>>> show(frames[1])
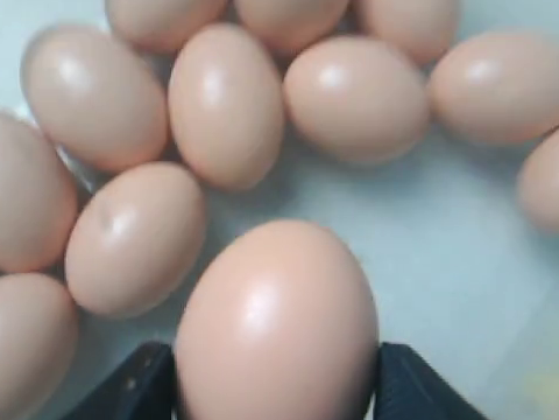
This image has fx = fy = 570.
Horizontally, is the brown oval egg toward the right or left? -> left
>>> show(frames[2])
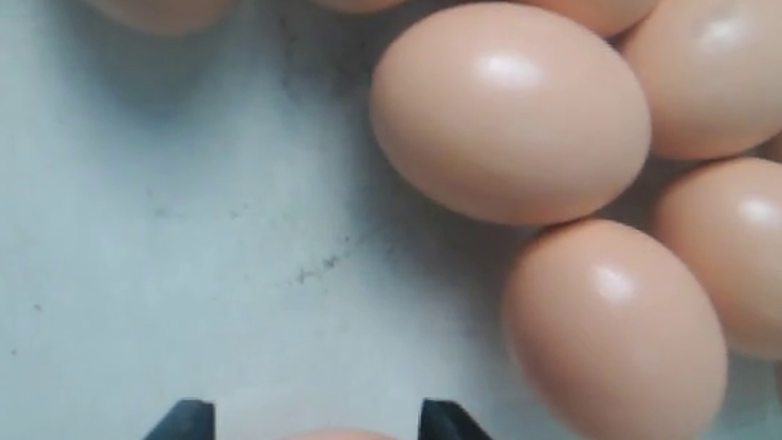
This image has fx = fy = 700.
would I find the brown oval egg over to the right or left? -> right
